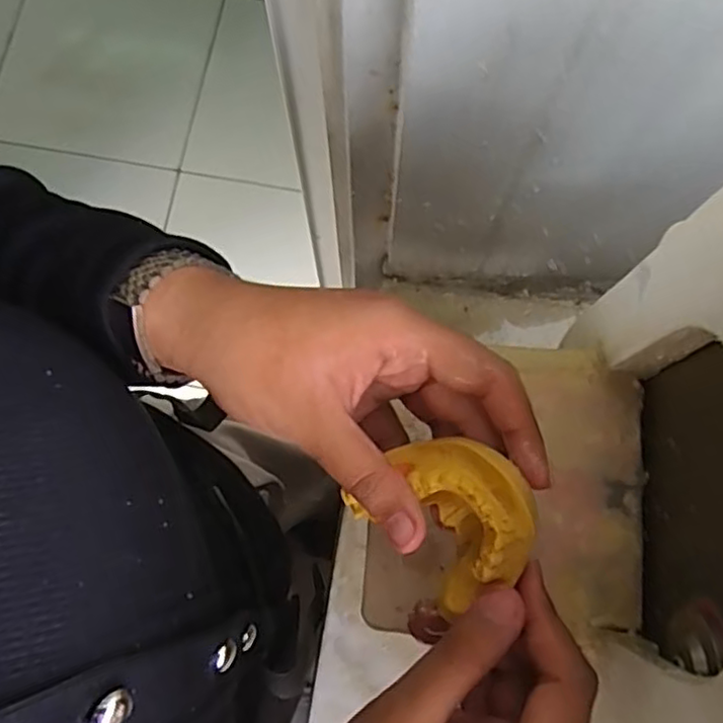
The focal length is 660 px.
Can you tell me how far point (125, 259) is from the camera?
0.801 ft

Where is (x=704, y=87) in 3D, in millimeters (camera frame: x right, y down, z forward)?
(134, -107, 256)

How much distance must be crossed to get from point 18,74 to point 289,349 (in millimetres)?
1274

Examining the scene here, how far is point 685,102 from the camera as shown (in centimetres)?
26.6

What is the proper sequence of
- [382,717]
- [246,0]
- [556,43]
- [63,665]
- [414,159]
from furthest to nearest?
[246,0]
[414,159]
[556,43]
[382,717]
[63,665]

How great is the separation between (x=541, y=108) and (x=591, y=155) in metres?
0.049

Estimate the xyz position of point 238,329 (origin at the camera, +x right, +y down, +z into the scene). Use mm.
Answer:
(-42, -11, 224)

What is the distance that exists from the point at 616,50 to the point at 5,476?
24.4cm

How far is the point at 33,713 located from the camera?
0.535 ft

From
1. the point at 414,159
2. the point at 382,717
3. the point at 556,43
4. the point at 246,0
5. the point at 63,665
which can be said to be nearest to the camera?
the point at 63,665

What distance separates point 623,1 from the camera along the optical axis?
0.703 ft

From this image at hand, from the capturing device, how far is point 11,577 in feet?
0.564

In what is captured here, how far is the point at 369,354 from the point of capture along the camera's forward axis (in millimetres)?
221

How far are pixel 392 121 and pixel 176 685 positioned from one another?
253 mm

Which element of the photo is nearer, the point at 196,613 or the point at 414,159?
the point at 196,613

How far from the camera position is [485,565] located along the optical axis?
0.215 metres

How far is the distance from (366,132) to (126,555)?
0.751 ft

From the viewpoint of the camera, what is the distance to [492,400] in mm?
226

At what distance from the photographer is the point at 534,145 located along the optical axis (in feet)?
0.989

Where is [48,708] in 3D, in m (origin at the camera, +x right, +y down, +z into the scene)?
(-0.079, 0.087, 0.166)

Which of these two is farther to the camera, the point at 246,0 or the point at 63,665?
the point at 246,0

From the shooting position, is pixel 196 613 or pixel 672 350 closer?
pixel 196 613

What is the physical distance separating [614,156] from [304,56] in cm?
18.6
